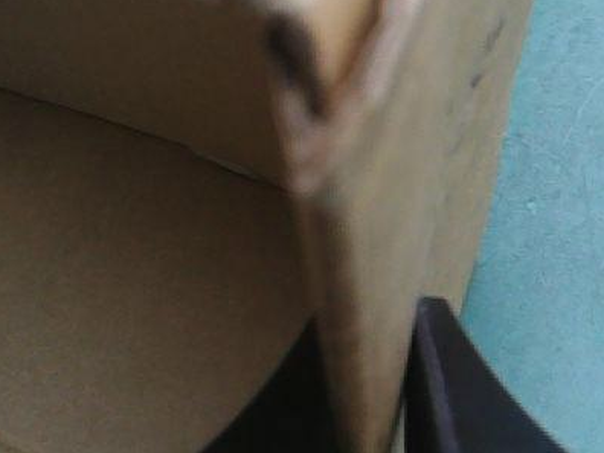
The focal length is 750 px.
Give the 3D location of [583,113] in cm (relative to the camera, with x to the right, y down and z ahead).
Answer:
(9.5, -3.8, 24.6)

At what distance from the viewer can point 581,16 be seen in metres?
0.262

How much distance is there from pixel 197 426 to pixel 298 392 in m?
0.129

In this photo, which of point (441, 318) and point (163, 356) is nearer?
point (441, 318)

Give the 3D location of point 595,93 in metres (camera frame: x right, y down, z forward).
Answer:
(0.101, -0.045, 0.248)

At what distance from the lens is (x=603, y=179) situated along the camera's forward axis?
23.6 cm

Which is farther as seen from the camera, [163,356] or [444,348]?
[163,356]

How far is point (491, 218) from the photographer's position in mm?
237

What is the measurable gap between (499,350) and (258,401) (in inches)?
5.70

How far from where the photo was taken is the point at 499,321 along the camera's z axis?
0.733 feet

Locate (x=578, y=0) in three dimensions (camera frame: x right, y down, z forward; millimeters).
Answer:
(102, -83, 265)

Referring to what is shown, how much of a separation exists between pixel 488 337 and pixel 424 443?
0.138 meters

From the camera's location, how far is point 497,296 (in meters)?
0.226

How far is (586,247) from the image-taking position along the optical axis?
0.228m

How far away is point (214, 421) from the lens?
8.38 inches

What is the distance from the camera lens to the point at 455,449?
7.8 cm

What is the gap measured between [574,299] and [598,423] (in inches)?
1.38

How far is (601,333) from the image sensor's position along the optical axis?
21.7 centimetres

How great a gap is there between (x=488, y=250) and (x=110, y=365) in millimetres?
115
